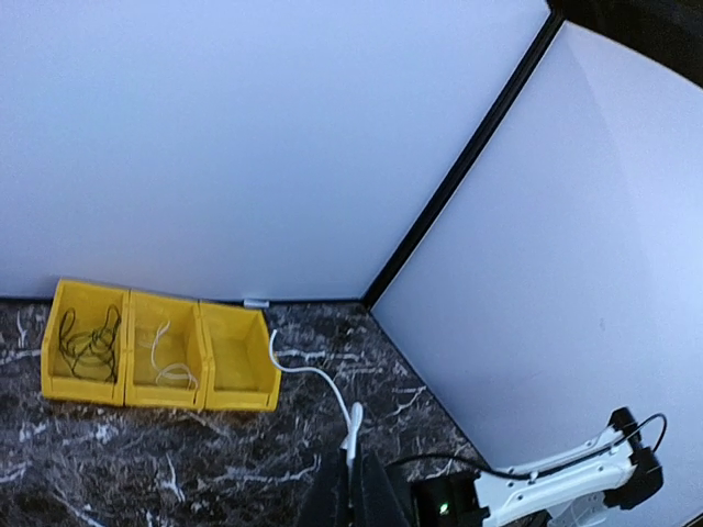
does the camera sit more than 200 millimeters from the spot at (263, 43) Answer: Yep
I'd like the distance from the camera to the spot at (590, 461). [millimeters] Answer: 300 millimeters
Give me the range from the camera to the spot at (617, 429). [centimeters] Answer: 31.6 centimeters
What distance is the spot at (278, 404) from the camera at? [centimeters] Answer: 62.1 centimeters
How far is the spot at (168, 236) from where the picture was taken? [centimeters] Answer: 60.8 centimeters
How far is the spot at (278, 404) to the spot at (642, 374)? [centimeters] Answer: 72.2 centimeters
